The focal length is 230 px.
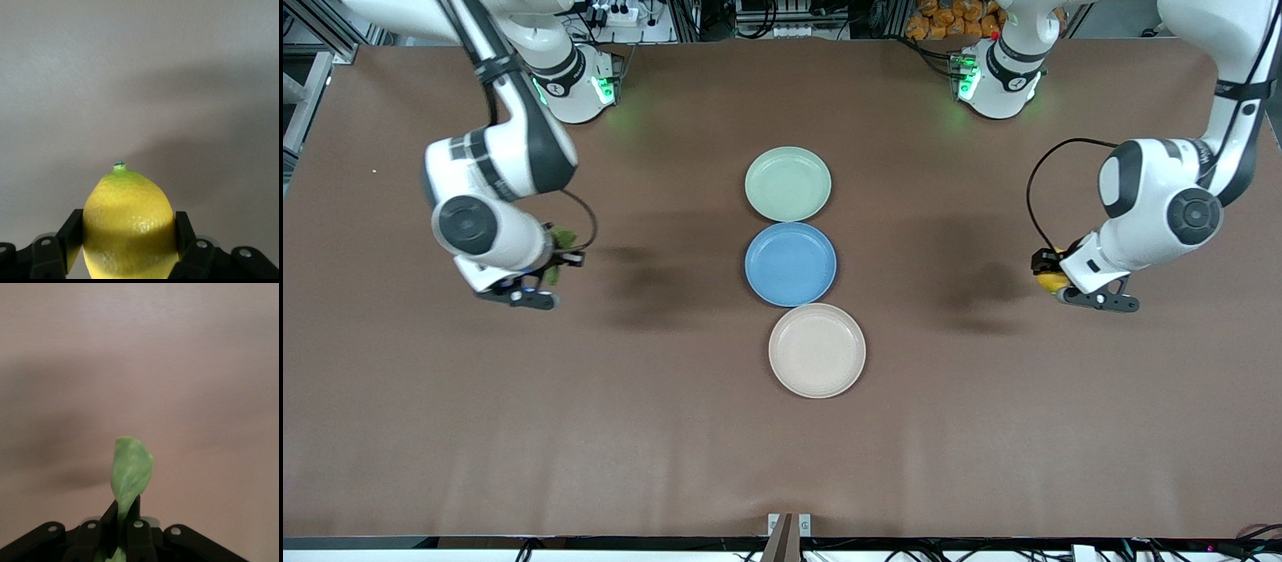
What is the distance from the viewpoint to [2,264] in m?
0.098

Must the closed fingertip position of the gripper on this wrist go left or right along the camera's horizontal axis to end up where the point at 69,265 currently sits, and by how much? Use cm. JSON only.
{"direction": "left", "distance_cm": 3.3}

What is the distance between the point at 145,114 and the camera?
0.773ft

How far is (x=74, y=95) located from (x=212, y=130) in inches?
5.88

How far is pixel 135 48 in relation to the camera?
21.8 cm

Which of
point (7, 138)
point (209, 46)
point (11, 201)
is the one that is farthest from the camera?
point (11, 201)

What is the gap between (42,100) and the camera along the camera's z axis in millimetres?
231

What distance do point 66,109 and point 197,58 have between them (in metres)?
0.141

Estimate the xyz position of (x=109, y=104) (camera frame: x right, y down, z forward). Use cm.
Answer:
(-3.1, -3.6, 23.3)

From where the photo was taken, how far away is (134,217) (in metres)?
0.122

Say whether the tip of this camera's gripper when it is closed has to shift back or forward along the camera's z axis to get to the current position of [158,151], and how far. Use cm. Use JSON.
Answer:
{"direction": "forward", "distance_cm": 8.3}

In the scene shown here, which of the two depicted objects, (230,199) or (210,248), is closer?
(210,248)

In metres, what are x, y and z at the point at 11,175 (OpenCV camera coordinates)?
(-0.143, 0.040, 0.253)

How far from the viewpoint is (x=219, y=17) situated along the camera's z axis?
0.693 ft

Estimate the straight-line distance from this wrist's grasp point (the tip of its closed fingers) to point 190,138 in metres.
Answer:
0.120

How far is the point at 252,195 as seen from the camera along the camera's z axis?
26.2 cm

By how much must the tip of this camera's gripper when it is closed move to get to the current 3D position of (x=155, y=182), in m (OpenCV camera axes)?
(0.026, -0.015, 0.093)

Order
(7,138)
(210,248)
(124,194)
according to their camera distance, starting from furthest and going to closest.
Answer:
1. (7,138)
2. (124,194)
3. (210,248)

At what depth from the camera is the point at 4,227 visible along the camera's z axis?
10.68 inches

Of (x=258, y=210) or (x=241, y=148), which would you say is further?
(x=258, y=210)

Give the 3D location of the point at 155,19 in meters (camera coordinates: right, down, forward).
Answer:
(0.015, -0.113, 0.211)

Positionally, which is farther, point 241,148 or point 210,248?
point 241,148

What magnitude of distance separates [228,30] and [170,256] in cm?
20.4

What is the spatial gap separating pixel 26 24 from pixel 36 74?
0.146 feet

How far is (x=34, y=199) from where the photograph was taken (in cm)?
26.2

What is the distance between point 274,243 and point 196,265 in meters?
0.257

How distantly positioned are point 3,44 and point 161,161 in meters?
0.195
